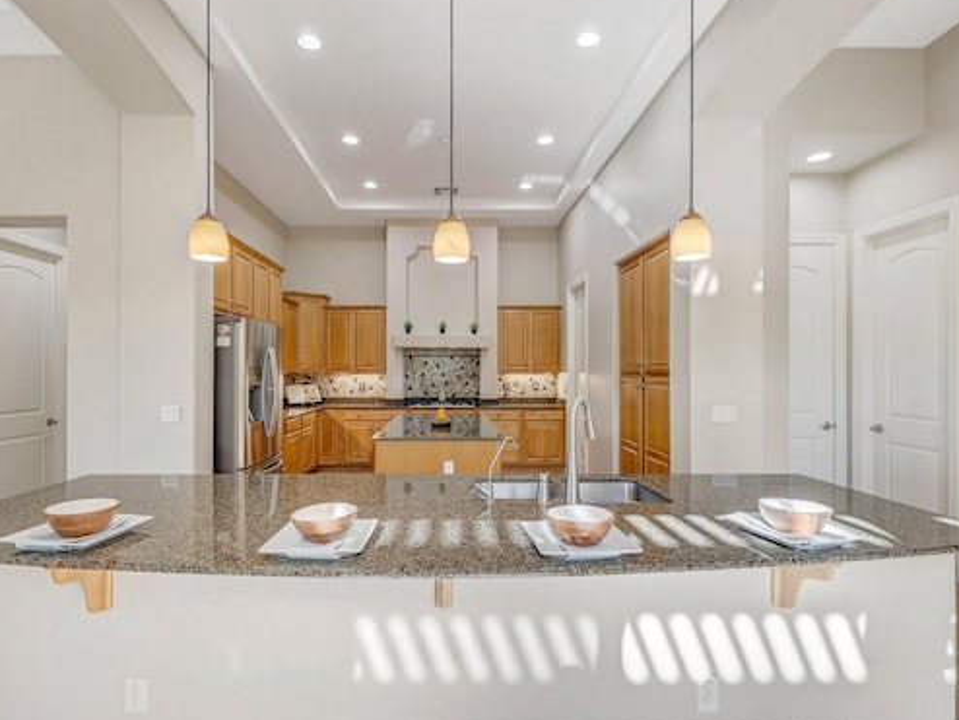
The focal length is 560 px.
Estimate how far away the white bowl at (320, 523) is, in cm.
138.4
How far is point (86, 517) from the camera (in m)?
1.431
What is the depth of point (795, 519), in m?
1.465
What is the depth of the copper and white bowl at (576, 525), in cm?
138.0
